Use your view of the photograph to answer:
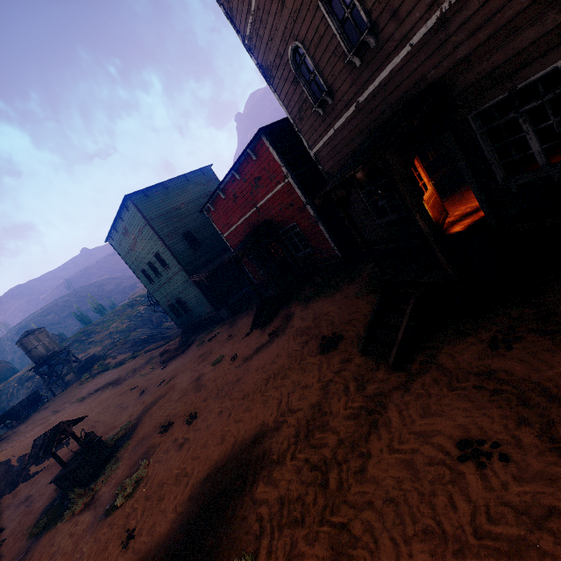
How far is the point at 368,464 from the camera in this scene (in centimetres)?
430

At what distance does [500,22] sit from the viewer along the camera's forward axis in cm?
409

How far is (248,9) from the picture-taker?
812cm

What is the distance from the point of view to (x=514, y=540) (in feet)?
8.96

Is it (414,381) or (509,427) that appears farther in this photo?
(414,381)

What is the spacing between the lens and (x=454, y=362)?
16.3 feet

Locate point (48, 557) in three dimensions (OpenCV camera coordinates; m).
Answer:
(-6.36, 7.59, 7.70)

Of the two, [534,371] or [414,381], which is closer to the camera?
[534,371]

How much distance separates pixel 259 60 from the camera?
919 cm

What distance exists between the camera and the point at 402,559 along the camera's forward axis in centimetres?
310

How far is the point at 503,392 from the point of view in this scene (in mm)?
4020

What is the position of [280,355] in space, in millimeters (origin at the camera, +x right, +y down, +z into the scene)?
(15, 2584, 9672)

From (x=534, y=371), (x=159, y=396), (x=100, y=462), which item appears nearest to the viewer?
(x=534, y=371)

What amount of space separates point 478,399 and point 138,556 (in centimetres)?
698

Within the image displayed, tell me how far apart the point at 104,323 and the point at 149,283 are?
2827 cm

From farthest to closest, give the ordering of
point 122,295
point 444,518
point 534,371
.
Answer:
point 122,295 → point 534,371 → point 444,518

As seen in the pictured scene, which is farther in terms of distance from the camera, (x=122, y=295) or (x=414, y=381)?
(x=122, y=295)

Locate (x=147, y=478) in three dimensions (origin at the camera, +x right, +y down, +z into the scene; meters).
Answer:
(-3.75, 5.58, 7.92)

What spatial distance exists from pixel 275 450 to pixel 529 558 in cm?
410

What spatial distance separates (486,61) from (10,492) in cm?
2526

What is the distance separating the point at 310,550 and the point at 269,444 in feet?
7.93

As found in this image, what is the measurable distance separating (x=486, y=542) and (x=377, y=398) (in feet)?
8.43

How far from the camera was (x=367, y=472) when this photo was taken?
4211 millimetres
